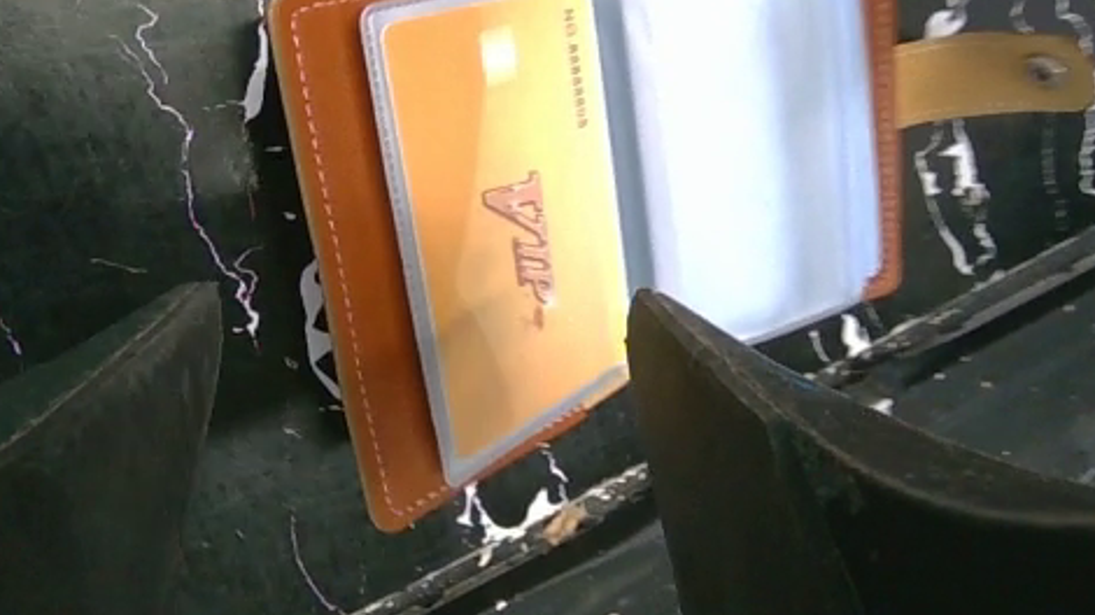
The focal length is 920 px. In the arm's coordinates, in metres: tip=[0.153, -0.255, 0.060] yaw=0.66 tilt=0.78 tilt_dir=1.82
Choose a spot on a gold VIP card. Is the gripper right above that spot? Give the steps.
Gold VIP card: pixel (488, 99)
Where the gripper would land: (383, 283)
Offset right in the picture ≈ 0.023 m
Offset up in the picture ≈ 0.033 m
Picture right, in the arm's axes = (cos(yaw), sin(yaw)) = (cos(0.66), sin(0.66)) = (0.790, 0.613)
Picture up, in the arm's axes = (-sin(yaw), cos(yaw)) = (-0.613, 0.790)
Move = offset right × picture right + offset up × picture up = 0.023 × (0.790, 0.613) + 0.033 × (-0.613, 0.790) = (-0.002, 0.040) m
Target = tip + move = (0.153, -0.255) + (-0.002, 0.040) = (0.151, -0.215) m
Distance to move = √((-0.002)² + 0.040²) = 0.040 m
Lined up (within 0.02 m)? 0.040 ≥ 0.02, so no
